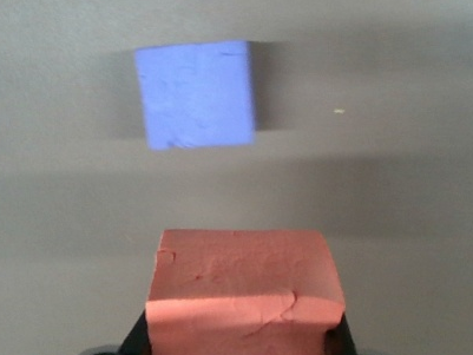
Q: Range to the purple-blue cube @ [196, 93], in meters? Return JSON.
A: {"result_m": 0.26}
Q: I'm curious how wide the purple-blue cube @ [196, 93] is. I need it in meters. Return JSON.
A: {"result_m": 0.06}
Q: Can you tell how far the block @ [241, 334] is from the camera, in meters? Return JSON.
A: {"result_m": 0.14}
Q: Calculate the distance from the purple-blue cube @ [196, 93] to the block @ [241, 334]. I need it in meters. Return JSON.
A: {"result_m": 0.16}
